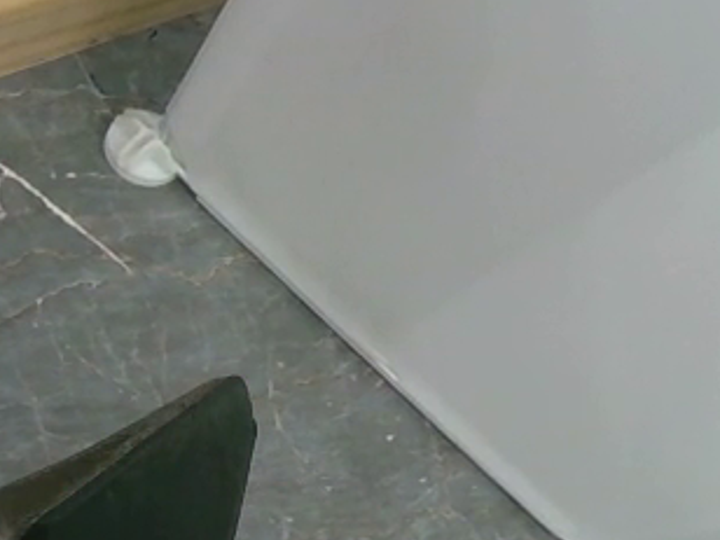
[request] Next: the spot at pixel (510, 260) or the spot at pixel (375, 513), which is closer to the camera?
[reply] The spot at pixel (510, 260).
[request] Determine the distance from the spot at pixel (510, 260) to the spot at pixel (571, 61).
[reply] About 93 millimetres.
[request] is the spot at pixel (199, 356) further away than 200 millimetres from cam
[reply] Yes.
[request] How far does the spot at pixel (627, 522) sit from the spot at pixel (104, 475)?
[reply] About 349 millimetres.
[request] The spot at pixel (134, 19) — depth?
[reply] About 451 millimetres.
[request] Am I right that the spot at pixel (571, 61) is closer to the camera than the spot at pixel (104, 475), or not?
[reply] No.
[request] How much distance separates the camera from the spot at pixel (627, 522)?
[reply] About 410 millimetres.
